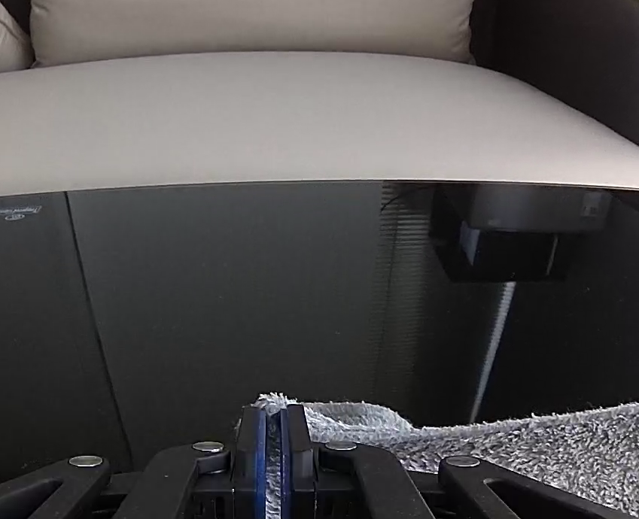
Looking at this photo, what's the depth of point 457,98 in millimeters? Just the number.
813
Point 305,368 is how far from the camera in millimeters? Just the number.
256
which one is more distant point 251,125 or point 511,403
point 251,125
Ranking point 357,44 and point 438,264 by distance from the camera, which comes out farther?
point 357,44
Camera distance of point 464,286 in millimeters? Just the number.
318
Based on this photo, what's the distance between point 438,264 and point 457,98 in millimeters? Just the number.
555
